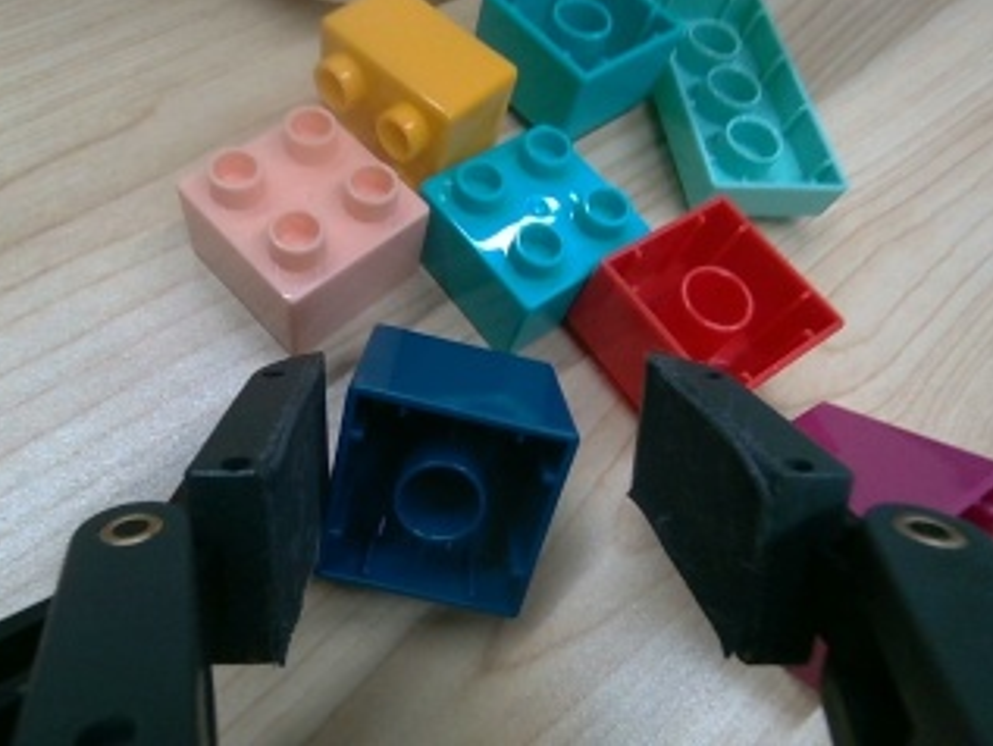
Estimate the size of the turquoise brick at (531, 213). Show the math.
True size ≈ 3.5 cm
Endpoints: (453, 292), (583, 161)
Size in pixels = √((583 − 453)² + (292 − 161)²) = 185 px
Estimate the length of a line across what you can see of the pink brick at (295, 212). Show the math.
True size ≈ 3.5 cm
Endpoints: (236, 148), (374, 298)
Size in pixels = √((374 − 236)² + (298 − 148)²) = 204 px
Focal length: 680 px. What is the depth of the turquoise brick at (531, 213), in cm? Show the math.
Depth = focal length × true size / size in pixels = 680 × 3.5 / 185 = 12.9 cm
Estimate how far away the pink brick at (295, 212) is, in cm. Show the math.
Depth = focal length × true size / size in pixels = 680 × 3.5 / 204 = 11.7 cm
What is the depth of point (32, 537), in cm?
10.6
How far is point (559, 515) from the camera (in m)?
0.118
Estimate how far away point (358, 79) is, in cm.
12.1
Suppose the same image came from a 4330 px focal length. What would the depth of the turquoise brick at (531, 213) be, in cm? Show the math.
Depth = focal length × true size / size in pixels = 4330 × 3.5 / 185 = 81.9 cm
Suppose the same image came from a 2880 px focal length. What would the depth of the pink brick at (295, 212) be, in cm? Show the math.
Depth = focal length × true size / size in pixels = 2880 × 3.5 / 204 = 49.4 cm
